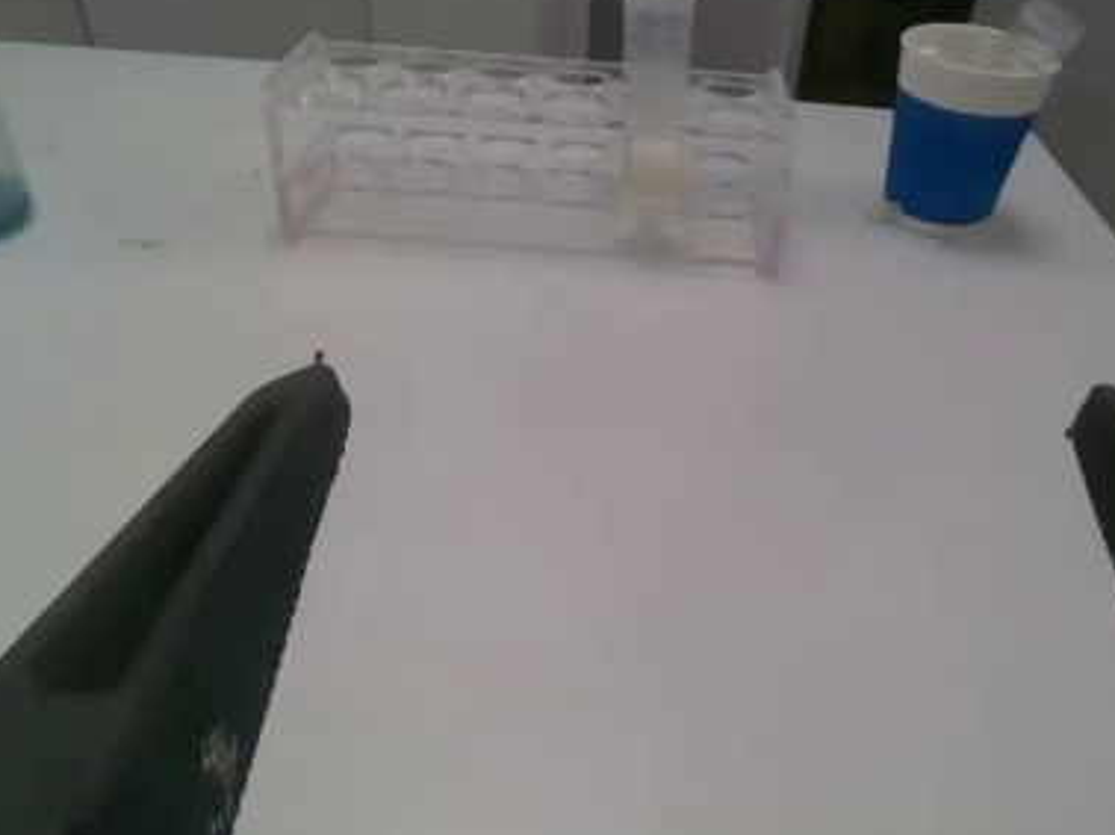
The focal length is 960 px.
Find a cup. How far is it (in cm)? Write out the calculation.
Position in the image: (968, 104)
Edges: (959, 224), (983, 28)
Size in pixels = √((983 − 959)² + (224 − 28)²) = 197 px
Physical size ≈ 10.1 cm
Distance from the camera = focal length × physical size ÷ size in pixels = 960 × 10.1 ÷ 197 = 49.2 cm
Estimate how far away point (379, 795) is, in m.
0.241
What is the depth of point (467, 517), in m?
0.320
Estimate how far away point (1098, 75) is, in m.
1.436
